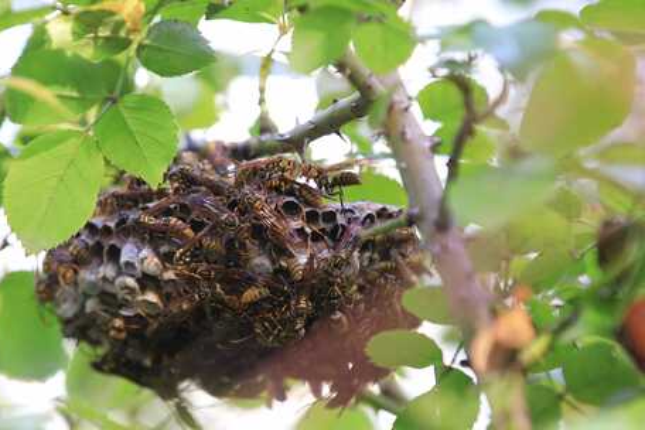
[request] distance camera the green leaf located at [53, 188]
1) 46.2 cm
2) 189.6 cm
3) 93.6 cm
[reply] 1
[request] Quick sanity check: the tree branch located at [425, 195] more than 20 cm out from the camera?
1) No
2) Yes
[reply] 2
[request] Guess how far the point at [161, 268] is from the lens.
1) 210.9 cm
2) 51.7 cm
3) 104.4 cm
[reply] 2
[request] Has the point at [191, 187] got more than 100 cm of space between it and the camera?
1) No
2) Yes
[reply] 1
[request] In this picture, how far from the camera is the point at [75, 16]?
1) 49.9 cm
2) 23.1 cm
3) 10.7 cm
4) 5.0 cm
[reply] 1
